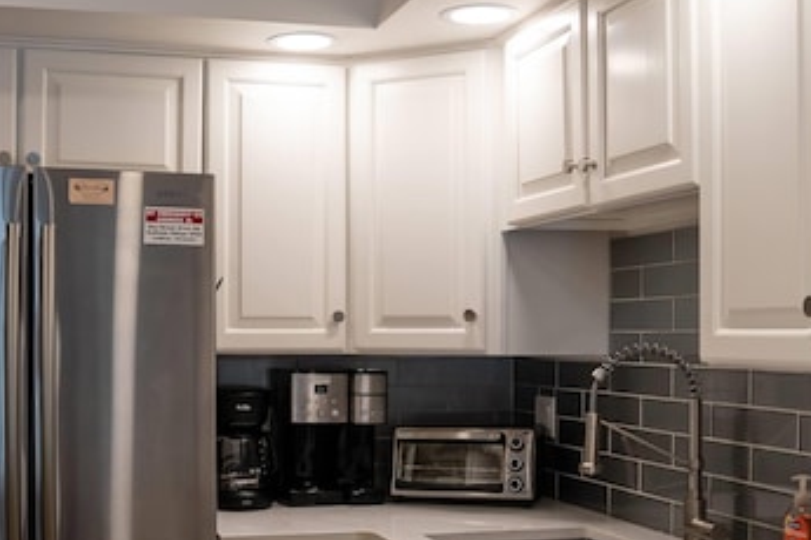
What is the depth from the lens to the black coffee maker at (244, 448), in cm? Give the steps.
Edge pixels: (244, 386), (244, 510)
Real size across the line of sight ≈ 33.8 cm
Apparent size = 510 − 386 = 124 px
Focal length ≈ 1090 px
Depth = focal length × real size / apparent size = 1090 × 33.8 / 124 = 297.1 cm
